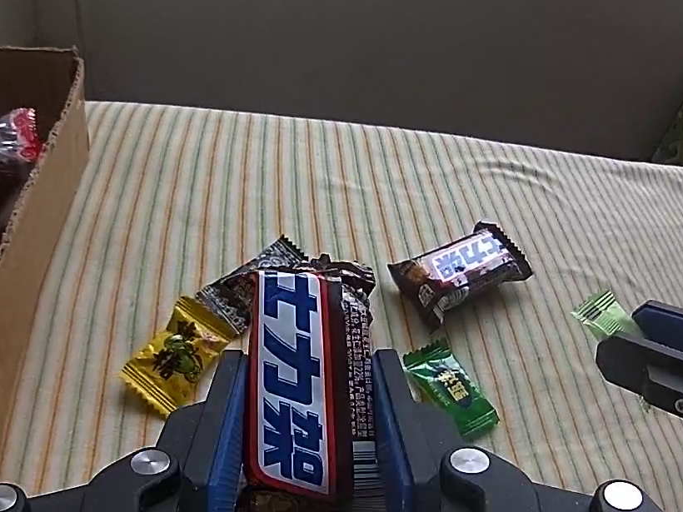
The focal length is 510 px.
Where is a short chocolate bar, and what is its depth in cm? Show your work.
Location: (459, 269)
Edges: (446, 243), (474, 297)
Span in pixels = √((474 − 446)² + (297 − 243)²) = 61 px
True span ≈ 3.0 cm
Depth = focal length × true span ÷ span in pixels = 510 × 3.0 ÷ 61 = 25.1 cm
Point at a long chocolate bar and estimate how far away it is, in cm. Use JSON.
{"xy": [299, 388], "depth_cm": 10.5}
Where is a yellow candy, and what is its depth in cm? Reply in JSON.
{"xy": [174, 359], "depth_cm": 19.0}
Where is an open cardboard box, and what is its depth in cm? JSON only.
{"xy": [20, 280], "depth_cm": 16.9}
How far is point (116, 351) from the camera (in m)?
0.195
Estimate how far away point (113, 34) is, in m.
0.633
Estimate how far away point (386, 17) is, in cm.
65.0
